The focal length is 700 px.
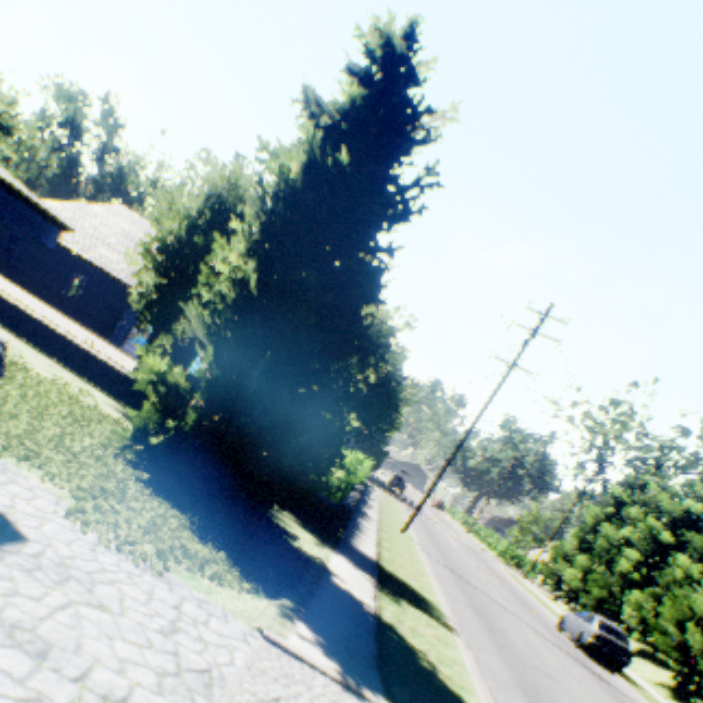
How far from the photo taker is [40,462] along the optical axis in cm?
880

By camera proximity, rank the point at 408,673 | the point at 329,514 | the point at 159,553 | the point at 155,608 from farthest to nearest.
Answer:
the point at 329,514, the point at 408,673, the point at 159,553, the point at 155,608

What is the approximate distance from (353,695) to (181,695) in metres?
2.97

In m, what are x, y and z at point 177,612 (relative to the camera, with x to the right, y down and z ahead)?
(-1.85, 2.78, 6.90)

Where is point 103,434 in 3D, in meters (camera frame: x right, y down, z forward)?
(-4.84, 1.61, 12.88)

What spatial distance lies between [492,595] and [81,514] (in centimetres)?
2570

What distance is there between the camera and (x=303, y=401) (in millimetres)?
14139

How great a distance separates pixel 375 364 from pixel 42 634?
16.0m

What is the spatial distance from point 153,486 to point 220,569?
125 inches

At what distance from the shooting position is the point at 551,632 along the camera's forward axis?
1185 inches

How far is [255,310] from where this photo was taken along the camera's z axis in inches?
523

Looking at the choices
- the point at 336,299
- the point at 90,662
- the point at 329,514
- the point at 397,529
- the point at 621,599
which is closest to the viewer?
the point at 90,662

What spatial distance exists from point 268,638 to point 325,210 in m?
8.92

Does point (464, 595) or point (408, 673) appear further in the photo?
point (464, 595)

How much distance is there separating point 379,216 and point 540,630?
20804 millimetres

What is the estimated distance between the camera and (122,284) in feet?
132

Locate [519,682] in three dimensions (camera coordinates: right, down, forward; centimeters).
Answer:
(355, 716, 1479)

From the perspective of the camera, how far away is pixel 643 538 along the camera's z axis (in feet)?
149

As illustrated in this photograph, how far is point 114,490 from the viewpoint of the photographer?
9.71 meters

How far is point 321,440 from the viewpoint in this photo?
43.9ft

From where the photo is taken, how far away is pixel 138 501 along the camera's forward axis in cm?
980

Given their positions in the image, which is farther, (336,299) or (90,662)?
(336,299)

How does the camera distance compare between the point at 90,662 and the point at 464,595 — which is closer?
the point at 90,662
